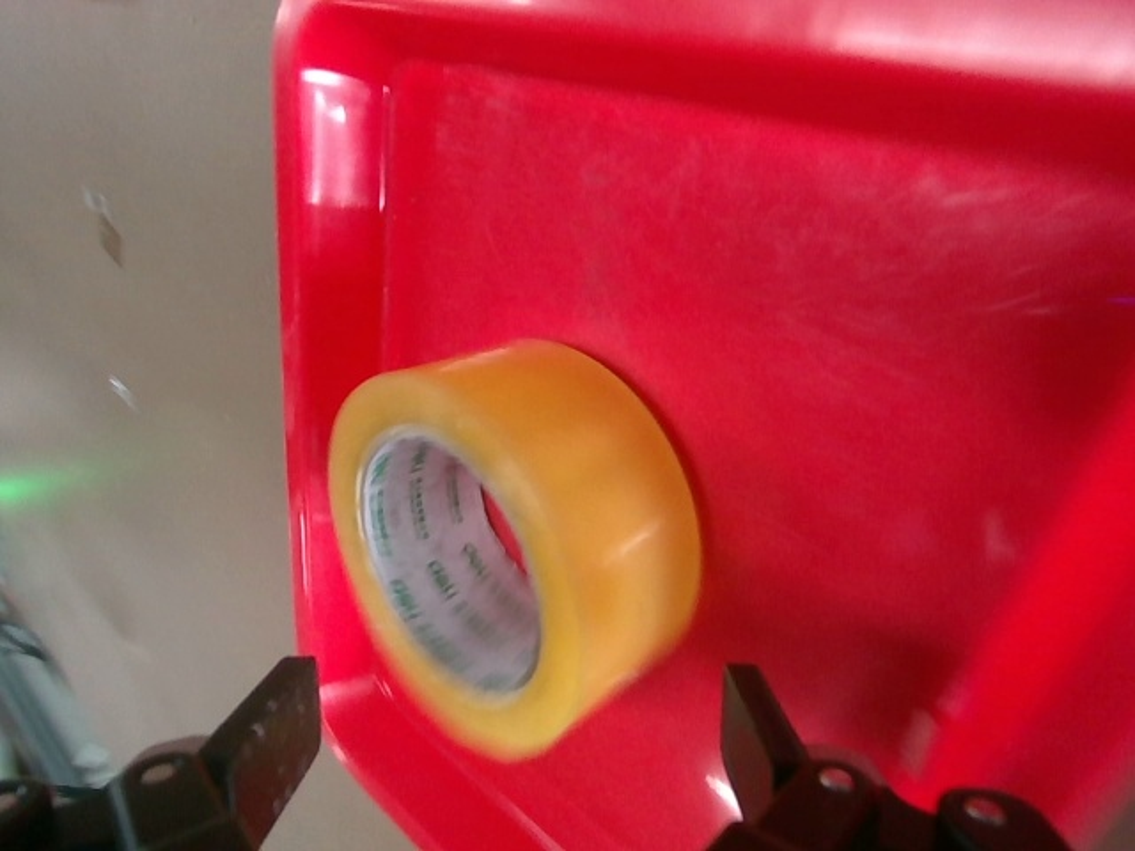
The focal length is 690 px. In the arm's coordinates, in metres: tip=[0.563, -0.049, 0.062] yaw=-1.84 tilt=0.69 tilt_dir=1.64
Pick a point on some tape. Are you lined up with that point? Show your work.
Tape: pixel (506, 648)
Going straight down, the gripper lands at: (554, 655)
Gap right in the image ≈ -0.037 m
Gap up in the image ≈ -0.027 m
Image right, in the arm's axes = (cos(yaw), sin(yaw)) = (cos(-1.84), sin(-1.84)) = (-0.266, -0.964)
Image up, in the arm's axes = (-sin(yaw), cos(yaw)) = (0.964, -0.266)
Move = gap right × image right + gap up × image up = -0.037 × (-0.266, -0.964) + (-0.027) × (0.964, -0.266) = (-0.016, 0.043) m
Goal = tip + move = (0.563, -0.049) + (-0.016, 0.043) = (0.547, -0.006) m
Distance to move = √((-0.016)² + 0.043²) = 0.046 m
Lined up (within 0.02 m)? 0.046 ≥ 0.02, so no
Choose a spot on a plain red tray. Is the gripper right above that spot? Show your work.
Plain red tray: pixel (837, 226)
Going straight down, the gripper lands at: (554, 655)
Gap right in the image ≈ 0.042 m
Gap up in the image ≈ 0.102 m
Image right, in the arm's axes = (cos(yaw), sin(yaw)) = (cos(-1.84), sin(-1.84)) = (-0.266, -0.964)
Image up, in the arm's axes = (-sin(yaw), cos(yaw)) = (0.964, -0.266)
Move = gap right × image right + gap up × image up = 0.042 × (-0.266, -0.964) + 0.102 × (0.964, -0.266) = (0.087, -0.068) m
Goal = tip + move = (0.563, -0.049) + (0.087, -0.068) = (0.650, -0.117) m
Distance to move = √(0.087² + (-0.068)²) = 0.110 m
Lined up (within 0.02 m)? 0.110 ≥ 0.02, so no
